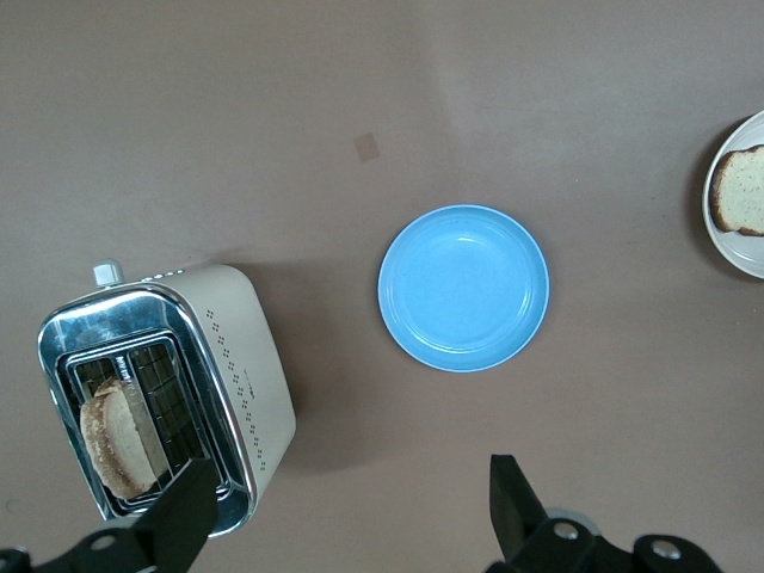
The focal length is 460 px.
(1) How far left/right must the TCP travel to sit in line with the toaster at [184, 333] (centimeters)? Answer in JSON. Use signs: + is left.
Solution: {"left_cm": 16.5}
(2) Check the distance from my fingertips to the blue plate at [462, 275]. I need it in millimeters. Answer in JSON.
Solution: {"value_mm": 413}
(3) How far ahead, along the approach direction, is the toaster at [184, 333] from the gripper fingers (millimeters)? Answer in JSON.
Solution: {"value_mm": 236}
